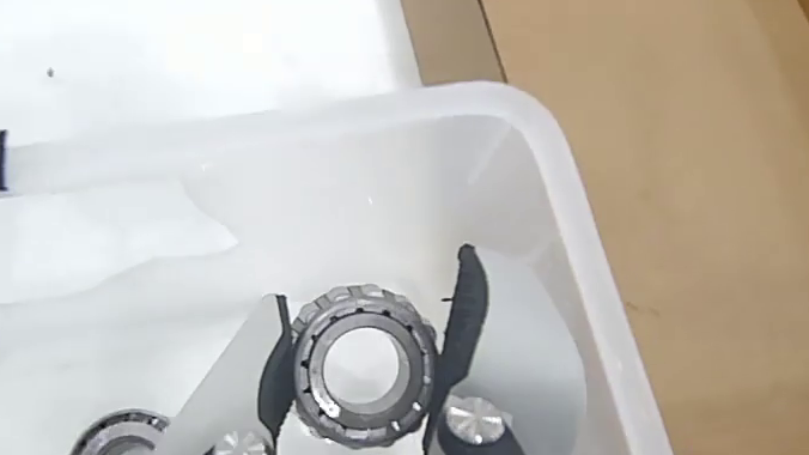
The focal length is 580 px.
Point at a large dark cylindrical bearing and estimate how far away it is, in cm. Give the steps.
Position in the image: (371, 424)
Edges: (365, 285), (365, 447)
Apparent size = 447 − 285 = 162 px
True size ≈ 3.3 cm
Distance from the camera = focal length × true size / apparent size = 580 × 3.3 / 162 = 11.8 cm
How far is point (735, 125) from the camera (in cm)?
23.5
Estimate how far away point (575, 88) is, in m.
0.236
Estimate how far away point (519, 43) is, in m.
0.241
